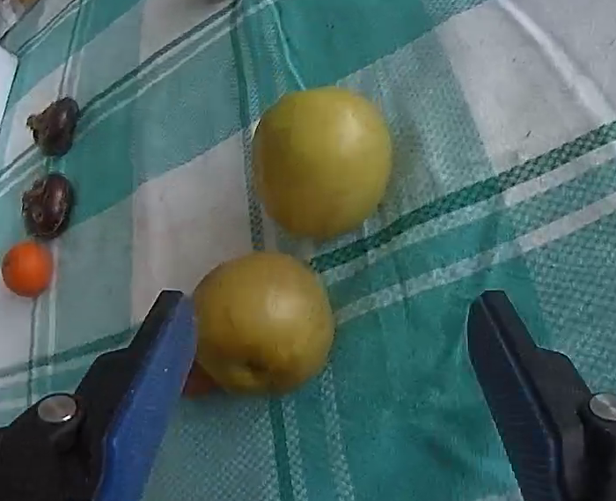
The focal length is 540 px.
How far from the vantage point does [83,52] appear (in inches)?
15.15

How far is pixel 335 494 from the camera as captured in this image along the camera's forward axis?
16.8cm

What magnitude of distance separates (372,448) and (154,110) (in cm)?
21.9

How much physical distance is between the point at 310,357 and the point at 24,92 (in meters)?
0.411

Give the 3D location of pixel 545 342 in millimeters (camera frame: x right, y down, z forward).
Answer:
(69, 29, 147)

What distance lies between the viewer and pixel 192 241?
0.241 m

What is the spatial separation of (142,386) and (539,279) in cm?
11.9

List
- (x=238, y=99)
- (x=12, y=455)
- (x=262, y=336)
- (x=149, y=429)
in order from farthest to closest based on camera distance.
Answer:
1. (x=238, y=99)
2. (x=262, y=336)
3. (x=149, y=429)
4. (x=12, y=455)

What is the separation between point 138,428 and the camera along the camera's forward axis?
0.086 metres

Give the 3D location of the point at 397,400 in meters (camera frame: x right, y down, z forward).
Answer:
(0.028, 0.048, 0.168)

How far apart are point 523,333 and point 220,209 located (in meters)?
0.165

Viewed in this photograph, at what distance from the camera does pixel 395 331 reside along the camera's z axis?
175mm

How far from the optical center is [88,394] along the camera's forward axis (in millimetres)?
86

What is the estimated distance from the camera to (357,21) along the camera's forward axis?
229 millimetres

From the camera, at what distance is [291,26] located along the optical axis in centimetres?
25.2

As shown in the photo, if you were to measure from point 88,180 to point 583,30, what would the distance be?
278 mm

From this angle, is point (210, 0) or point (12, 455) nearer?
point (12, 455)

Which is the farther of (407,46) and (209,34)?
(209,34)

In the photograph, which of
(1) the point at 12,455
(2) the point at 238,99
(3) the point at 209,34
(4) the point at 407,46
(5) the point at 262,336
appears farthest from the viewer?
(3) the point at 209,34

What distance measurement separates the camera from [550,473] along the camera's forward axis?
71mm

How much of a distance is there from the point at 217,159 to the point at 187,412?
4.54 inches

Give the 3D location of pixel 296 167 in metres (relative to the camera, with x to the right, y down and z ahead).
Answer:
(-0.004, -0.026, 0.171)

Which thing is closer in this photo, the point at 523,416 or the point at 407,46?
the point at 523,416
